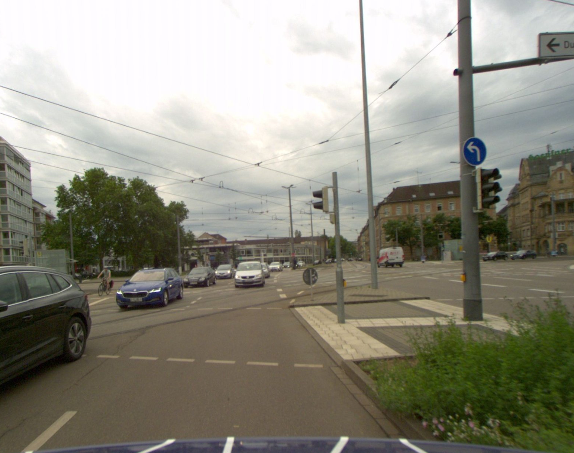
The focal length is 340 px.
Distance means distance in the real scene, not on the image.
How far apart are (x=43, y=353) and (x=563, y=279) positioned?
2541 centimetres

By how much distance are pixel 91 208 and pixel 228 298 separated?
174ft

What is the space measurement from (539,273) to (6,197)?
216ft

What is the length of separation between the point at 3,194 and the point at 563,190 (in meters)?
117

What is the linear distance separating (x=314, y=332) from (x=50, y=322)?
5.29 meters

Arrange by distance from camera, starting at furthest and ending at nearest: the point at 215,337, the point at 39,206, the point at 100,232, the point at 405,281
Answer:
the point at 39,206, the point at 100,232, the point at 405,281, the point at 215,337

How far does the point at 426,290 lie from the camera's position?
52.6ft

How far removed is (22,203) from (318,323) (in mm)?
64872

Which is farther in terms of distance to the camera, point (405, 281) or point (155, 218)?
point (155, 218)

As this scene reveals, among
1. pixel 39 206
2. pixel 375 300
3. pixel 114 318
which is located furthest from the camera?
pixel 39 206

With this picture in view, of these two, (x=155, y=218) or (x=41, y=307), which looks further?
(x=155, y=218)

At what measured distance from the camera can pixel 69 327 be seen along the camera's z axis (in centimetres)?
486

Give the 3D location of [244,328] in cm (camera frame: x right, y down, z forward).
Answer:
(-108, 251, 802)

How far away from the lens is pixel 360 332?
735cm

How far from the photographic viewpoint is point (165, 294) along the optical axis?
38.9ft

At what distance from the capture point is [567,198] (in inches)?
3391

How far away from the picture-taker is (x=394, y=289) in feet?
55.2

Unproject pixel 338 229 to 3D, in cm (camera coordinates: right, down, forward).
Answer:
(109, 9, 806)

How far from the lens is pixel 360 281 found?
76.0 ft

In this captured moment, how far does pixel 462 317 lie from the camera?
8859 mm

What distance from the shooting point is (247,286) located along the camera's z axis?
2127 centimetres

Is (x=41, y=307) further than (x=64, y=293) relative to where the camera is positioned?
No

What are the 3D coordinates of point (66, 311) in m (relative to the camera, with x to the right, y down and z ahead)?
(-3.60, 1.35, 4.85)
